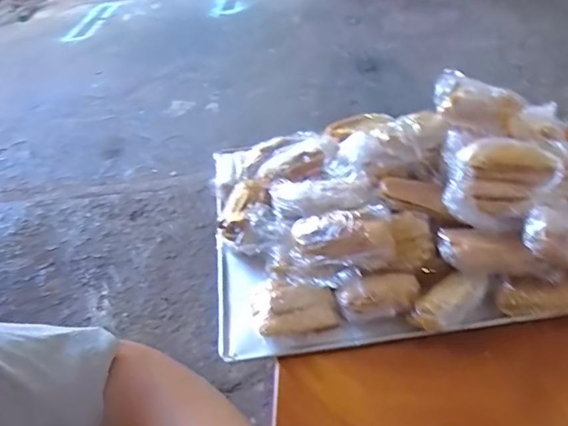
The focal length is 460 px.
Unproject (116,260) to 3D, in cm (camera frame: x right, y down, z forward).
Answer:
(-55.3, 15.8, 152.1)

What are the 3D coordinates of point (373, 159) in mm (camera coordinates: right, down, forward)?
(89, -53, 461)

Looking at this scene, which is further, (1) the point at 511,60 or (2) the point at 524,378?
(1) the point at 511,60

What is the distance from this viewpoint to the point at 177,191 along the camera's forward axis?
175.1cm

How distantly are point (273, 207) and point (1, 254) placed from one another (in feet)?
4.71

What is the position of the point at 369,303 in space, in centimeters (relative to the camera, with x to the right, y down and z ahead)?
(7.7, 8.2, 41.7)

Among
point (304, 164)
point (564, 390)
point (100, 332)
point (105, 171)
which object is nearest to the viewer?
point (100, 332)

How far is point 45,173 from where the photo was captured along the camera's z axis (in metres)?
2.16

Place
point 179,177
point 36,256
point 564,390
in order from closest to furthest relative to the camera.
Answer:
point 564,390 < point 36,256 < point 179,177

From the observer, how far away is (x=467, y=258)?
16.18 inches

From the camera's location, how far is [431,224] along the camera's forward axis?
434 mm

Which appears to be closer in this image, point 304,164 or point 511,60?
point 304,164

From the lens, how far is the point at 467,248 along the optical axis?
407 millimetres

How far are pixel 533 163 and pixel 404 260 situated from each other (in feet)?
0.46

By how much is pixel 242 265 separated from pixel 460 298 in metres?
0.21

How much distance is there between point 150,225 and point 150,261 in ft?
0.57

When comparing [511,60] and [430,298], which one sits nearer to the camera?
[430,298]

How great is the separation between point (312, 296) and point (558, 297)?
0.22 meters

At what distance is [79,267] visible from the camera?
1.51 metres

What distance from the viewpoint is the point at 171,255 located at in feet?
5.01

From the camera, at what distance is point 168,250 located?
1547 millimetres

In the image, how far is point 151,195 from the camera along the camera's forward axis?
1.77m

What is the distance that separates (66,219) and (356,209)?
1.52 metres
